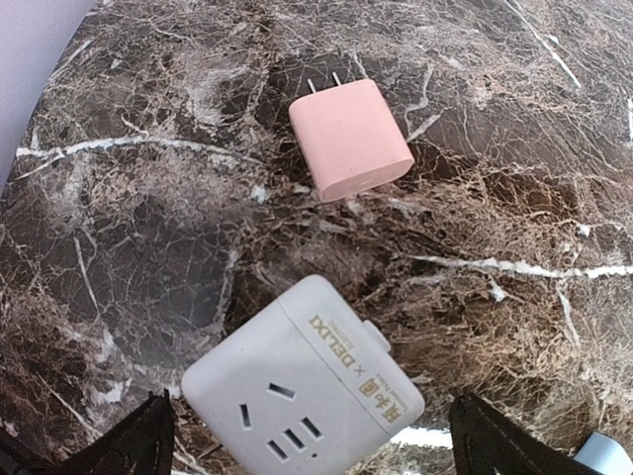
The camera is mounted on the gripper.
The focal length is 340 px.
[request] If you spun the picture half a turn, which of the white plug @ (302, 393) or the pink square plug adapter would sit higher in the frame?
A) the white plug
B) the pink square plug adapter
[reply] A
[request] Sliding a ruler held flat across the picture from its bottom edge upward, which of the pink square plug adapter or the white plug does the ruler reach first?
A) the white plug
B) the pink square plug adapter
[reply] A
